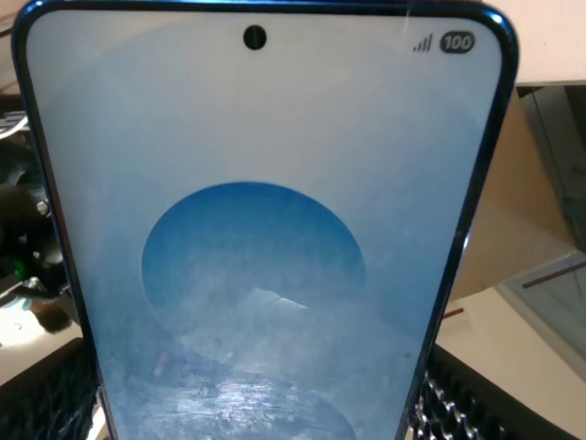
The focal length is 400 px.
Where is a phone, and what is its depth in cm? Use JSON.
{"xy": [264, 132], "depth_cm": 6.9}
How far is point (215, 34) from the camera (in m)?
0.062
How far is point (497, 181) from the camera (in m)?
0.872
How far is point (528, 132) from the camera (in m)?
0.839
